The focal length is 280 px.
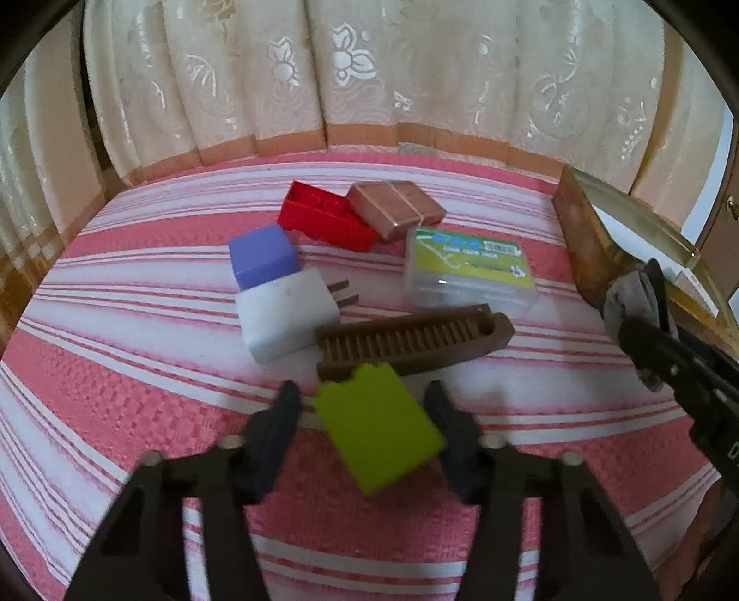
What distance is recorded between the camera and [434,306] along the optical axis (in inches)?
5.98

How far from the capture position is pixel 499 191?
0.268m

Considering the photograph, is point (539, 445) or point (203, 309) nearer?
point (539, 445)

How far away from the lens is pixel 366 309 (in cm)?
15.9

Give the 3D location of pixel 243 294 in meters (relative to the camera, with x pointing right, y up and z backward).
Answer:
(-0.061, 0.011, -0.137)

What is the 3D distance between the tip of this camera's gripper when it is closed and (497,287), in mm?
88

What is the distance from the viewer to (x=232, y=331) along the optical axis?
0.493ft

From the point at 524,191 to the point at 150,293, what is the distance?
0.396 meters

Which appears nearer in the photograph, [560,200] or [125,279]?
[125,279]

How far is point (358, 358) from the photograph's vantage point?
0.405 feet

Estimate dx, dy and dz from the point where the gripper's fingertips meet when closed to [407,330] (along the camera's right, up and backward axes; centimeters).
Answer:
(2.2, 2.8, -0.4)

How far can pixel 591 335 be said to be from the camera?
146mm

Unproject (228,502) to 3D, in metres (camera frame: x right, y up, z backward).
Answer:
(-0.032, -0.045, -0.052)

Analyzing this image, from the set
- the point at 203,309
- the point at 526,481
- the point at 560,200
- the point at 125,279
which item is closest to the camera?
the point at 526,481

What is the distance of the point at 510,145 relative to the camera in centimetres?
30.1

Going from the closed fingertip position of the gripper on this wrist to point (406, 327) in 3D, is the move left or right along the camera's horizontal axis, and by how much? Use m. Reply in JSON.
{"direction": "right", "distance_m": 0.022}

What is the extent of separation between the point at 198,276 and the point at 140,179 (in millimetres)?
369

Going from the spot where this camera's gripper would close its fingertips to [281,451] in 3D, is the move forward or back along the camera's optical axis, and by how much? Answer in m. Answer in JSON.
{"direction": "back", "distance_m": 0.044}

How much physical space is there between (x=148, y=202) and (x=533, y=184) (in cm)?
51.6

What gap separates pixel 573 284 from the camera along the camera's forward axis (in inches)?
6.99

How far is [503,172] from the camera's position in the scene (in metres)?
0.308

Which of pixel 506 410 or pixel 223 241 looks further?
pixel 223 241

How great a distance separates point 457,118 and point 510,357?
1.018ft

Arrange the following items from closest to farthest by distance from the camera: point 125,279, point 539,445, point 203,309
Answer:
point 539,445 → point 203,309 → point 125,279

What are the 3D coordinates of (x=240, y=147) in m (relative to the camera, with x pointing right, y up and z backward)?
(-0.170, 0.236, -0.319)

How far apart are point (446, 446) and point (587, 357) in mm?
128

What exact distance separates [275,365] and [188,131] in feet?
1.264
